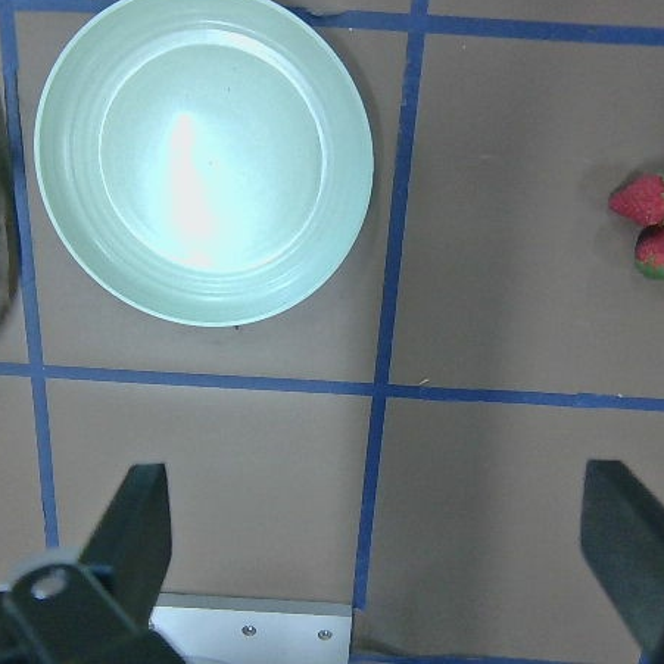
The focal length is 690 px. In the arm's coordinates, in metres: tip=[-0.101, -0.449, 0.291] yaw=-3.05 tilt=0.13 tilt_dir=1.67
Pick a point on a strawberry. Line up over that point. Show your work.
Strawberry: pixel (645, 200)
Where the gripper would land: (352, 225)
Error right in the image ≈ 0.172 m
Error up in the image ≈ 0.011 m
Image right, in the arm's axes = (cos(yaw), sin(yaw)) = (cos(-3.05), sin(-3.05)) = (-0.996, -0.091)
Image up, in the arm's axes = (-sin(yaw), cos(yaw)) = (0.091, -0.996)
Move = error right * image right + error up * image up = 0.172 * (-0.996, -0.091) + 0.011 * (0.091, -0.996) = (-0.170, -0.027) m
Target = tip + move = (-0.101, -0.449) + (-0.170, -0.027) = (-0.271, -0.476) m
Length of the move = sqrt((-0.170)^2 + (-0.027)^2) = 0.172 m
Lined up before moving (within 0.02 m)? 0.172 >= 0.02, so no
